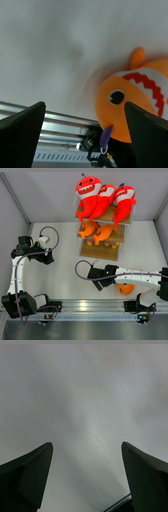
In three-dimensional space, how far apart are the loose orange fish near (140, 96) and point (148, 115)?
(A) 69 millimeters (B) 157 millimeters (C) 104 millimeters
C
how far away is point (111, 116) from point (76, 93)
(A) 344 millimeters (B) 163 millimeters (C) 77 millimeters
C
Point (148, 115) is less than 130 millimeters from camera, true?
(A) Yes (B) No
A
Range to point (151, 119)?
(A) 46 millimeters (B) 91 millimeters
B
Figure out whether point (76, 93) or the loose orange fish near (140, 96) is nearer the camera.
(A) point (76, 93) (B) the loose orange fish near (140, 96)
B
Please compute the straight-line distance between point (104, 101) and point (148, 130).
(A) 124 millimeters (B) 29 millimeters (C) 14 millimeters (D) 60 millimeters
A
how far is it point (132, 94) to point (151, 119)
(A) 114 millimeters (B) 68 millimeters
A
